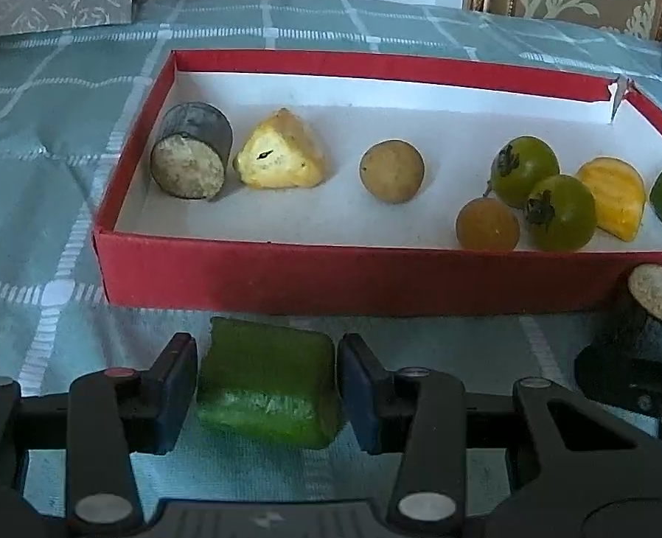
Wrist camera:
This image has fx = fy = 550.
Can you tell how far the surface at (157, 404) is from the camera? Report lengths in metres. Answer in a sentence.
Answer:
The distance between the camera and the surface at (157, 404) comes out to 0.10 metres.
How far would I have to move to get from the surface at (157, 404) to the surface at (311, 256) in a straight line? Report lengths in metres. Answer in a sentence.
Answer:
The distance from the surface at (157, 404) to the surface at (311, 256) is 0.09 metres.
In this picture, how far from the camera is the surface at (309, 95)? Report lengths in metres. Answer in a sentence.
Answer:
The surface at (309, 95) sits 0.33 metres from the camera.
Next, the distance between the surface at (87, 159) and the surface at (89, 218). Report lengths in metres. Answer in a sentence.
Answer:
The Euclidean distance from the surface at (87, 159) to the surface at (89, 218) measures 0.05 metres.
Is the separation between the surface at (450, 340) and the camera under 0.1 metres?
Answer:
no
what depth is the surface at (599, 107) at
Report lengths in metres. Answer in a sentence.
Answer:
The distance from the camera to the surface at (599, 107) is 0.36 metres.
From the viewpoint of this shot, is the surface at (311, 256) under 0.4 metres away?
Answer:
yes
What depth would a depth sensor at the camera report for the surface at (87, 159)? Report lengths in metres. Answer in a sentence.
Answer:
The surface at (87, 159) lies at roughly 0.26 metres from the camera.
